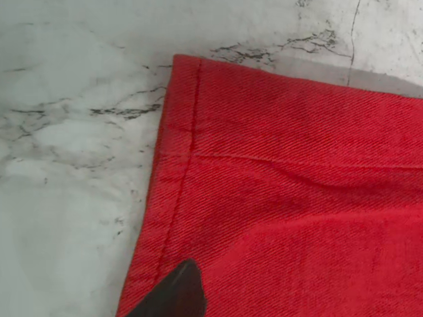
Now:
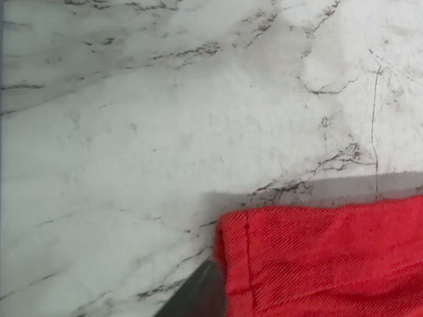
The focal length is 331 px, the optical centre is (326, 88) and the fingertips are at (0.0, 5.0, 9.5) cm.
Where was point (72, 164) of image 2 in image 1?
out of view
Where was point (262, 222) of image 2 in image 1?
[215, 72]
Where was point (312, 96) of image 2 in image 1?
out of view
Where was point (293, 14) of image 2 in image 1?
out of view
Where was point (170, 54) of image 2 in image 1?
out of view
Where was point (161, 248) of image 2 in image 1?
[120, 75]
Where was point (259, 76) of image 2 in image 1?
out of view
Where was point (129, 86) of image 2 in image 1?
out of view
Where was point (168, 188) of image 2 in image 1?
[135, 23]
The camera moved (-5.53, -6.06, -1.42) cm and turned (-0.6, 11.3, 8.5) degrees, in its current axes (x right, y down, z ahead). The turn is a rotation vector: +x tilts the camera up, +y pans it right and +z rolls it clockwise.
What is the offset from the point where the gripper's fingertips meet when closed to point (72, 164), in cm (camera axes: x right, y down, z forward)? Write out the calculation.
In image 1: out of view, so can't triangulate
Depth ≈ 14.6 cm
Right of the camera ≈ -11.3 cm
Down from the camera ≈ 3.1 cm
From the fingertips = (right, down, depth) − fingertips = (-11.3, 3.1, 14.6) − (0.0, 5.0, 9.5) = (-11.3, -1.9, 5.1) cm
If I closed now, would that point be between the fingertips? no
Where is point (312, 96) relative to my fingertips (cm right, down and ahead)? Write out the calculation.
In image 1: out of view, so can't triangulate
Depth ≈ 19.1 cm
Right of the camera = (x − centre x) × depth ÷ focal length = (312 − 326) × 19.1 ÷ 331 = -0.8 cm
Down from the camera = (y − centre y) × depth ÷ focal length = (96 − 88) × 19.1 ÷ 331 = 0.5 cm
From the fingertips = (right, down, depth) − fingertips = (-0.8, 0.5, 19.1) − (0.0, 5.0, 9.5) = (-0.8, -4.5, 9.6) cm
If I closed now, would that point be between the fingertips? no
